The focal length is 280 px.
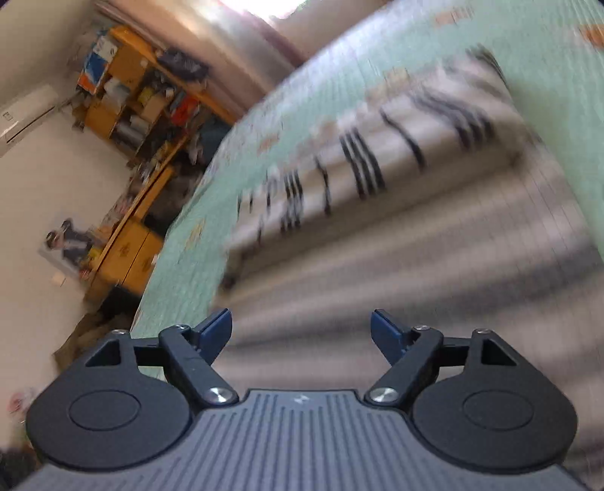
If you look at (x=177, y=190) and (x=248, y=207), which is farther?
(x=177, y=190)

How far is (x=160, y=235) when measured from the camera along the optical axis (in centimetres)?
176.7

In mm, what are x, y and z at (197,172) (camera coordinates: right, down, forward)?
(-954, -666, 2354)

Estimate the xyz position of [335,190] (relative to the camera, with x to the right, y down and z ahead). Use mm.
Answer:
(32, -56, 278)

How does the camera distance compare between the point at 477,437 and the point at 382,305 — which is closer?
the point at 477,437

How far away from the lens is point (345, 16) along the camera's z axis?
177.4cm

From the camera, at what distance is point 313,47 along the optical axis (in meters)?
1.985

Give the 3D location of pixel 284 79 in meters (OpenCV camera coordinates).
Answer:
(-0.162, -1.434, 2.109)

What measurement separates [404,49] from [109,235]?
2.241 m

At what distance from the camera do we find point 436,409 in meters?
0.051

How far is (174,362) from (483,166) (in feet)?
0.744

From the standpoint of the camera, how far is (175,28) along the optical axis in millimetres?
1706

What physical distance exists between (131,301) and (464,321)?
5.107ft

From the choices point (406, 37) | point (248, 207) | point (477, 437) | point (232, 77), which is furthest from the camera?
point (232, 77)

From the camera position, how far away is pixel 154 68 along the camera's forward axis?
1.788m

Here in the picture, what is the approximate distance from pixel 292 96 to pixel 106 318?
162.2 centimetres

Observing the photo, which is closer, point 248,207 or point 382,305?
point 382,305

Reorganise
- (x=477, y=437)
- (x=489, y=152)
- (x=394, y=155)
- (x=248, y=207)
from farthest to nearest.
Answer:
(x=248, y=207) → (x=394, y=155) → (x=489, y=152) → (x=477, y=437)

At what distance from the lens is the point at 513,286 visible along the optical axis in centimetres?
12.1

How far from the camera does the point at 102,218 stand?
1929 mm

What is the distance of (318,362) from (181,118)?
2.480 meters

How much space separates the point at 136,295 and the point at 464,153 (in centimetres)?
153.0

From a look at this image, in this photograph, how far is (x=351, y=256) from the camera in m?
0.233
